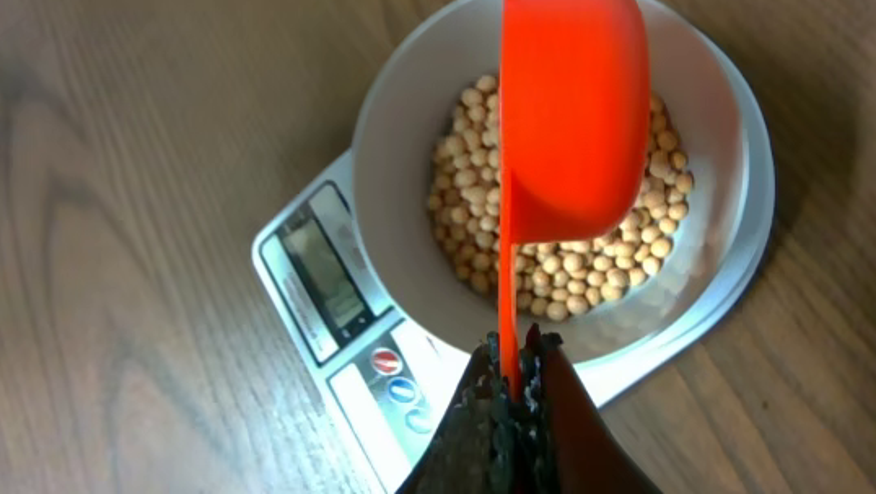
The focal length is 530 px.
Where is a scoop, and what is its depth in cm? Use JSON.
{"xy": [575, 51], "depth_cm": 9.7}
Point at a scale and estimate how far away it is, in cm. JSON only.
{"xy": [383, 369], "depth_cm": 22.7}
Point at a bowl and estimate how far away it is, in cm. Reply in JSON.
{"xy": [448, 52], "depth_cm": 18.1}
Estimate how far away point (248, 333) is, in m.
0.267
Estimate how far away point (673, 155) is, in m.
0.179
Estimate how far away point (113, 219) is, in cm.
30.2
